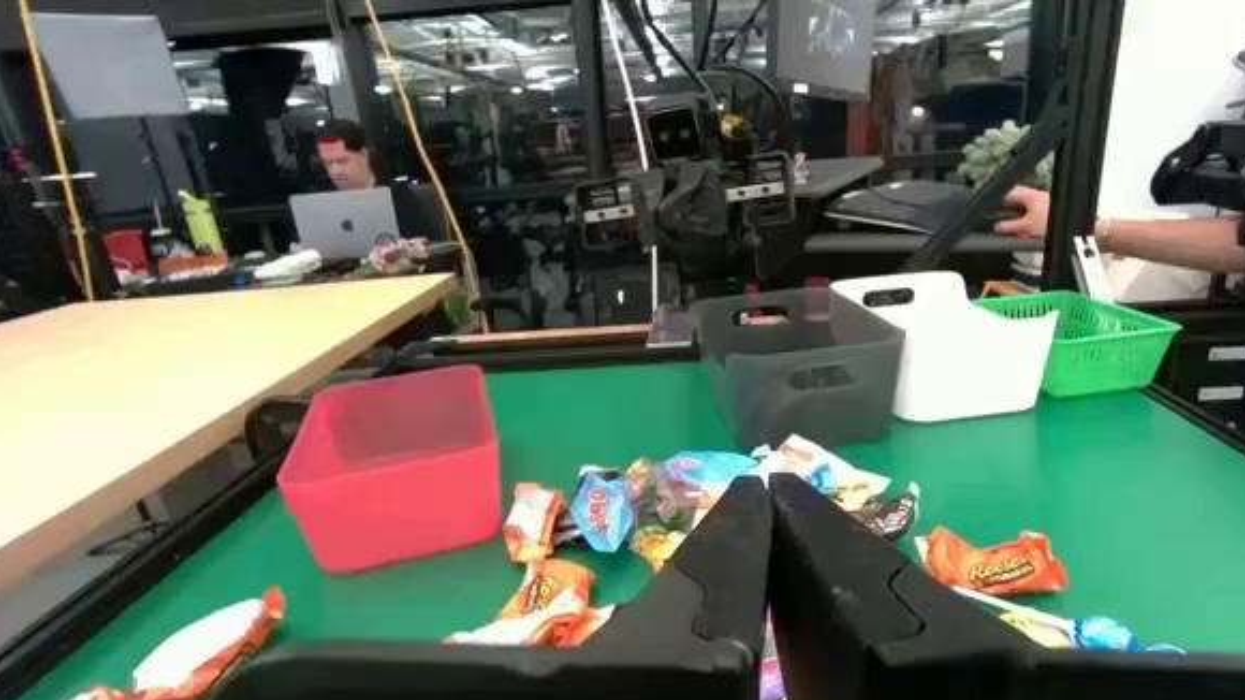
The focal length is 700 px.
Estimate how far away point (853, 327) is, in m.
0.627
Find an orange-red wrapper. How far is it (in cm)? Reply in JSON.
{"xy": [1014, 567], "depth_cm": 35.0}
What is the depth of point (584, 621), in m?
0.328
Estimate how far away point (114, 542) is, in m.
0.493
